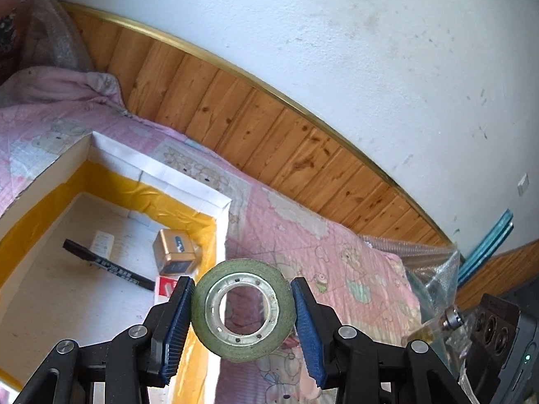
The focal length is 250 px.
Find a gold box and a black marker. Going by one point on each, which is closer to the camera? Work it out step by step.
Gold box: at (176, 255), depth ~ 33.0 cm
Black marker: at (71, 246), depth ~ 26.1 cm
Comparison: 26.1 < 33.0
Answer: black marker
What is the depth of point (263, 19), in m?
0.437
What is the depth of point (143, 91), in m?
0.552
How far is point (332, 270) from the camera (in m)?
0.590
